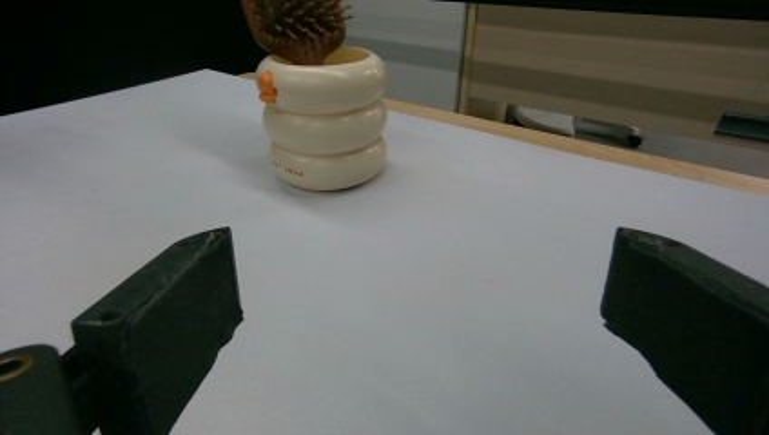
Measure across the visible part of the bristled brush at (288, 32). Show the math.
True size ≈ 7.2 cm
Opposite edges: (253, 32), (345, 32)
Size in the image = 345 - 253 = 92 px
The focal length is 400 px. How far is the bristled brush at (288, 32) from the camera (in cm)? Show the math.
Distance = focal length × true size / size in the image = 400 × 7.2 / 92 = 31.3 cm
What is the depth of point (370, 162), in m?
0.33
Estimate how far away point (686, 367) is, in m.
0.07
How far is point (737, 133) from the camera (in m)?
1.12
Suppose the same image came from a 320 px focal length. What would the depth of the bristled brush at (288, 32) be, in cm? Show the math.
Distance = focal length × true size / size in the image = 320 × 7.2 / 92 = 25.0 cm
